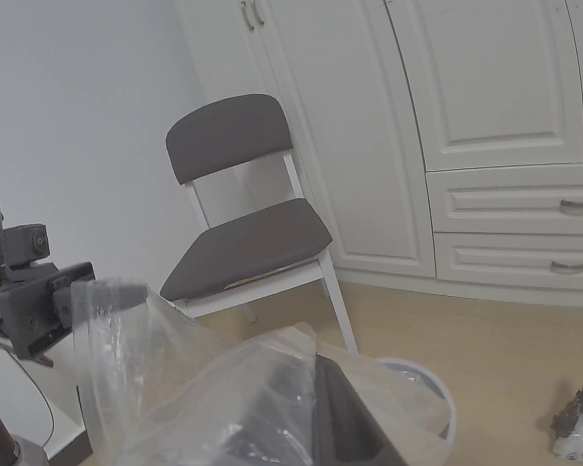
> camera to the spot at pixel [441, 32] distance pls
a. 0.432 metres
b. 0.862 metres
a. 0.432 metres
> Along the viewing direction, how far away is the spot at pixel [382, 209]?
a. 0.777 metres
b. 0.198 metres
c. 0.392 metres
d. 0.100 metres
a. 0.777 metres
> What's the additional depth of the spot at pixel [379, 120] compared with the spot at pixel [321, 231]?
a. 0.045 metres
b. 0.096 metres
b. 0.096 metres
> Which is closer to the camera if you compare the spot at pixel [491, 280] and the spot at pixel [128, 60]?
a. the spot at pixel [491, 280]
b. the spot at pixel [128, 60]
a. the spot at pixel [491, 280]
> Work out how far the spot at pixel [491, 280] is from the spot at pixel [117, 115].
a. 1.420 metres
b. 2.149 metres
a. 1.420 metres
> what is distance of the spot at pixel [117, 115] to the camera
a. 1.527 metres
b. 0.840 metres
b. 0.840 metres
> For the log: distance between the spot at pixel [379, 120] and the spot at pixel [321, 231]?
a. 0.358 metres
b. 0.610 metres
a. 0.358 metres
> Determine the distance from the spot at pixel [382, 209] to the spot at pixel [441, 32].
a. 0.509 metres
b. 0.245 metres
a. 0.509 metres
